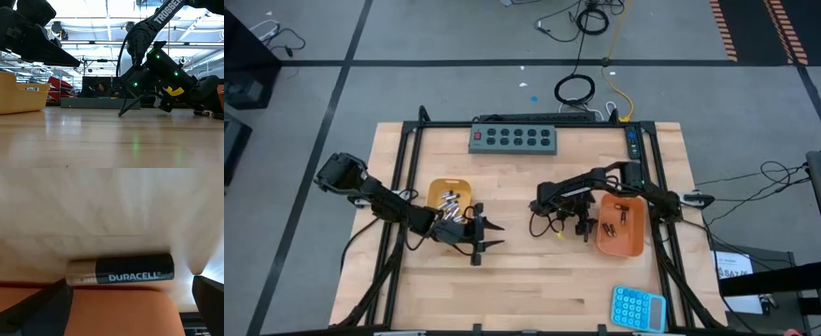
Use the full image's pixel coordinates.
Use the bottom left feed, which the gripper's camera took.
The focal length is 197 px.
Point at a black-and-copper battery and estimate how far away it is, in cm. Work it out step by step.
Position in the image: (122, 278)
Edges: (65, 274), (174, 266)
Size in pixels = √((174 - 65)² + (274 - 266)²) = 109 px
Physical size ≈ 4.8 cm
Depth = focal length × physical size / size in pixels = 197 × 4.8 / 109 = 8.7 cm
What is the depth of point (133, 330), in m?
0.12
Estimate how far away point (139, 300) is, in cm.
13.6
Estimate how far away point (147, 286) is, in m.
0.14
